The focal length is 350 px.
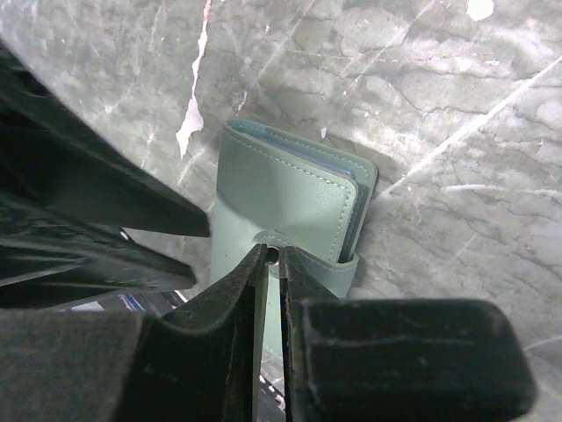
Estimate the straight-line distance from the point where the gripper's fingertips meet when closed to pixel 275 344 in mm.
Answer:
67

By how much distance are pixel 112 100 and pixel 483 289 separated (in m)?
0.25

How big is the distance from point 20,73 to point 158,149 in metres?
0.11

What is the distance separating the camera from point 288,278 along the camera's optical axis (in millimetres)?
102

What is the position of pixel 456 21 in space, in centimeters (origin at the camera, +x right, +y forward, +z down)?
(5.4, 10.9, -6.0)

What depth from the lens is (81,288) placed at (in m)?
0.13

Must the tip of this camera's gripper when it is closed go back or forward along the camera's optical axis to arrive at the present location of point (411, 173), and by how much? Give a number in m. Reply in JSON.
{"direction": "back", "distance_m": 0.018}

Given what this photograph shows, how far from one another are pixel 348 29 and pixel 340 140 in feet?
0.14

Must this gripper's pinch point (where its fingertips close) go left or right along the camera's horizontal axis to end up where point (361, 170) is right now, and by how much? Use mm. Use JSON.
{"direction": "right", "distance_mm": 32}

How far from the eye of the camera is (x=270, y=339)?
185 mm

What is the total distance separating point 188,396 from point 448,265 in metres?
0.12

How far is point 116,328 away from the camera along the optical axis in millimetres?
33

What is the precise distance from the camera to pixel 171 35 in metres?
0.19

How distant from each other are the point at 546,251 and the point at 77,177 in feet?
0.53

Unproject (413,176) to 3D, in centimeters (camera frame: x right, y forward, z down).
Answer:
(4.8, 13.1, -1.2)

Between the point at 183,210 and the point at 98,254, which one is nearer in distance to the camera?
the point at 98,254

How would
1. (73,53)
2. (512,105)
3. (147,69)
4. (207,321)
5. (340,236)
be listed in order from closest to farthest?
(207,321) → (512,105) → (340,236) → (147,69) → (73,53)

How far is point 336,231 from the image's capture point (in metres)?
0.14

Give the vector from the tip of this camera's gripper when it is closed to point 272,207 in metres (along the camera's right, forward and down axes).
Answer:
(-0.004, 0.004, -0.018)

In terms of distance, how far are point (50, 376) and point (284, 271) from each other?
0.08 meters

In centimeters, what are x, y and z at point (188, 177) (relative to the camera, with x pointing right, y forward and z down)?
(-6.2, 21.5, -2.0)

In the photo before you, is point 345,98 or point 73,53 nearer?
point 345,98

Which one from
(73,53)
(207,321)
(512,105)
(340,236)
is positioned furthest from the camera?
(73,53)

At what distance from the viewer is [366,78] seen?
0.432 ft

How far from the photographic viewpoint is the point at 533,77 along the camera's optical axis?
102 millimetres

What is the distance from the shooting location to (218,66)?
0.17 metres

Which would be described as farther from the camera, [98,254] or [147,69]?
[147,69]
